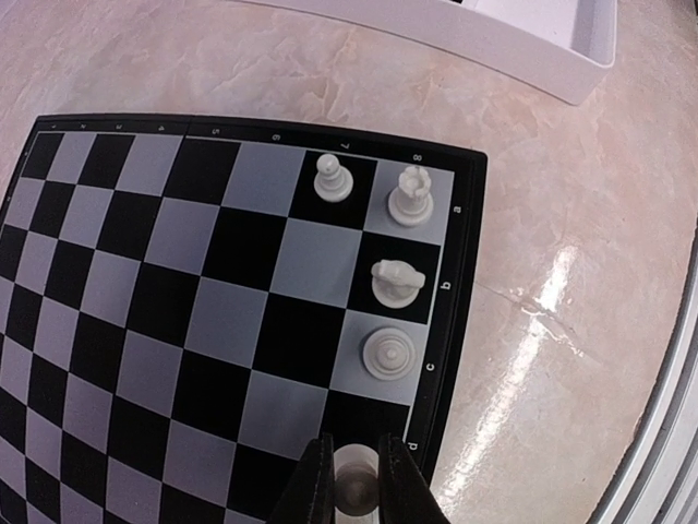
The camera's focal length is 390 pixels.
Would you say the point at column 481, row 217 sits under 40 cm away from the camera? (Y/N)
Y
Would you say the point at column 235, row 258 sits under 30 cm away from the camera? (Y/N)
Y
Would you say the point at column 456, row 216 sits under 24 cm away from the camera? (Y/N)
Y
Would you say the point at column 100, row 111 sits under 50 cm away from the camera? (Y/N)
Y
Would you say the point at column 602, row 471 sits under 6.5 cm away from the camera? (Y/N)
N
